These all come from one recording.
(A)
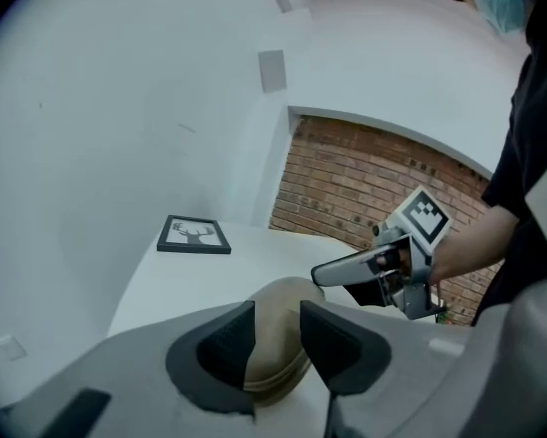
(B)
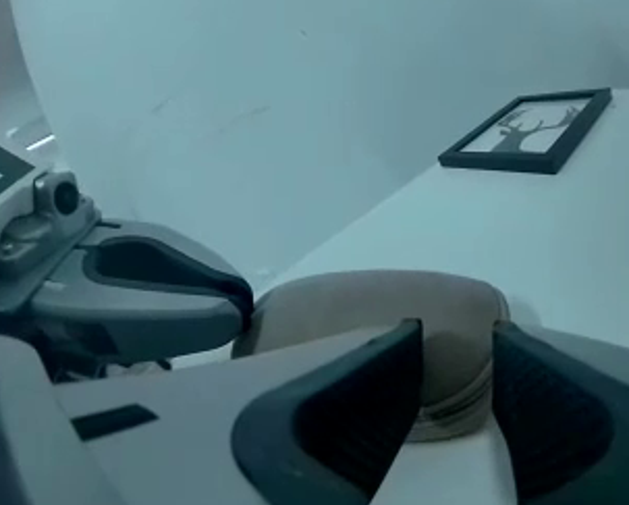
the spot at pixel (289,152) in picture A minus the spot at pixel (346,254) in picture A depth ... 33.7cm
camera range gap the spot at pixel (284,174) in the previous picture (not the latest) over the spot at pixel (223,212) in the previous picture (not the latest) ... 12.7cm
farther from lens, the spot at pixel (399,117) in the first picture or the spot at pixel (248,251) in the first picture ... the spot at pixel (399,117) in the first picture
